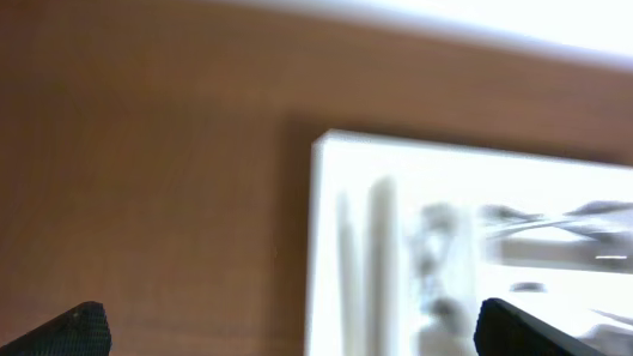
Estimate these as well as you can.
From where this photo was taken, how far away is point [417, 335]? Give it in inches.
13.7 inches
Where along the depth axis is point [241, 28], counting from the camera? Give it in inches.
16.3 inches
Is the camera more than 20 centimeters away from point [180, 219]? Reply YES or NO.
YES
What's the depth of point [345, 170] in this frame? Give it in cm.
36.1 centimeters
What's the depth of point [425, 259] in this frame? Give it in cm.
40.9 centimeters
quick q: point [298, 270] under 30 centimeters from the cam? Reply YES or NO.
NO
